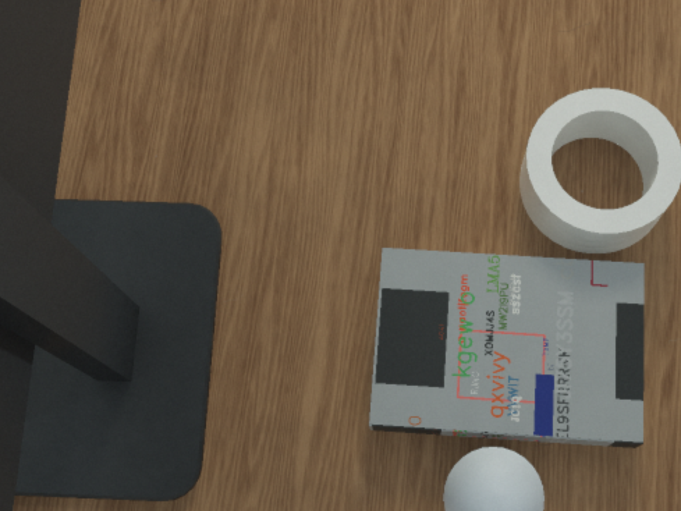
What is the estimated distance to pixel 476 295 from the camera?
710 mm

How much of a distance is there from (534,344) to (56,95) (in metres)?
0.36

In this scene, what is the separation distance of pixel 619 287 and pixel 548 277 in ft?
0.17

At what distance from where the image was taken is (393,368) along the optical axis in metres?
0.70

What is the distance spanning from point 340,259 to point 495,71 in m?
0.19

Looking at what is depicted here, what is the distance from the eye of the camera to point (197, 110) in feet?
2.61

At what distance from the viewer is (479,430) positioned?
26.85 inches

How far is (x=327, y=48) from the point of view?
2.639 ft

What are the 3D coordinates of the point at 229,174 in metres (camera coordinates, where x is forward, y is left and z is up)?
(0.778, 0.085, 0.062)

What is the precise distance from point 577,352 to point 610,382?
1.19 inches

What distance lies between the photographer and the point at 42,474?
2.330 ft

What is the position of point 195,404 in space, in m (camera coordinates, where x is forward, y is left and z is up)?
(0.717, 0.103, -0.106)

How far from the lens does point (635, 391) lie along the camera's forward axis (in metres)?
0.68

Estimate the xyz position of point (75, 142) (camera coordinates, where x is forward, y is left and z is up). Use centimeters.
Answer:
(79.4, 20.5, 8.7)

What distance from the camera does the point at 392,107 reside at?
78.6cm

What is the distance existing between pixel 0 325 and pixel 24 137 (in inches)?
4.33

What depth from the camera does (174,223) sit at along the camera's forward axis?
75.9 cm
